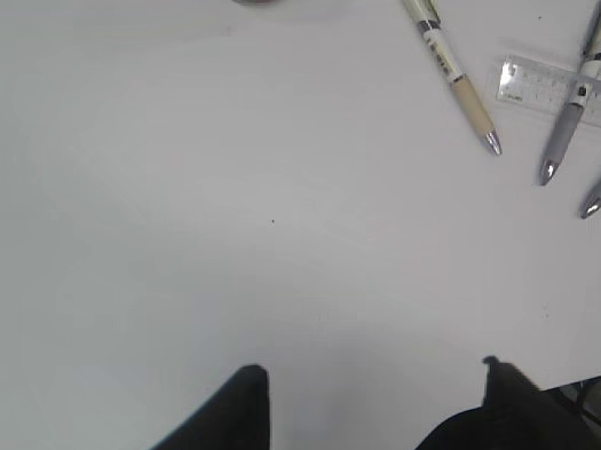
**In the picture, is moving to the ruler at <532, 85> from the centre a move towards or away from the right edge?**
towards

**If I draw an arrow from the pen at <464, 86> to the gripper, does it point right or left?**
left

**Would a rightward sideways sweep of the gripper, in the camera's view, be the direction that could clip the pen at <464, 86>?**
yes

